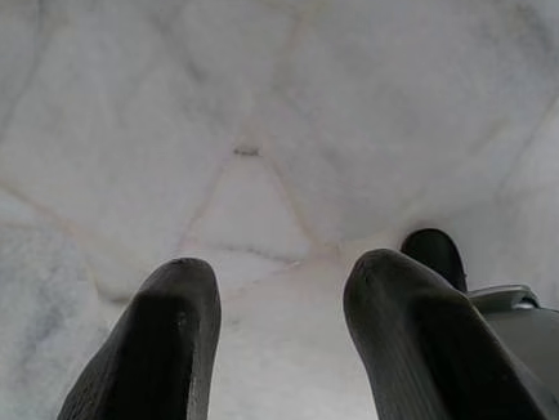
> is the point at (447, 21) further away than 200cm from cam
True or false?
False
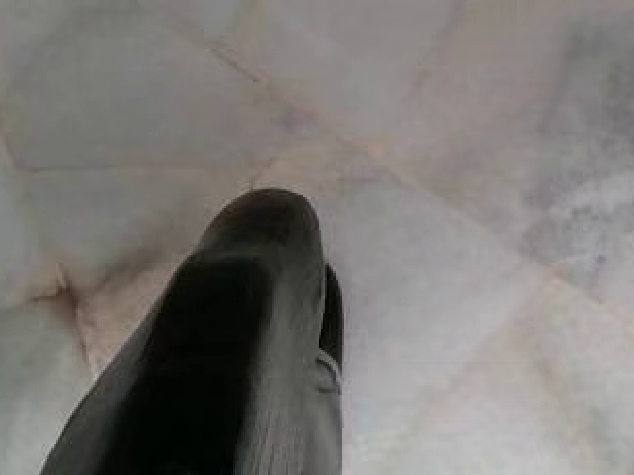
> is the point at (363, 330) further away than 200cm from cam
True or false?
False
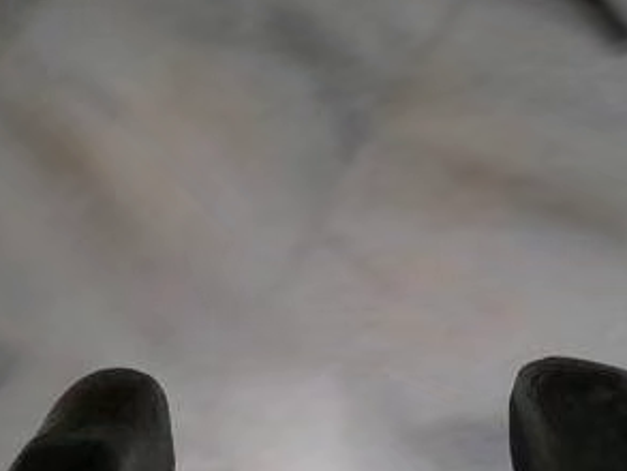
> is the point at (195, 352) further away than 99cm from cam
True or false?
False
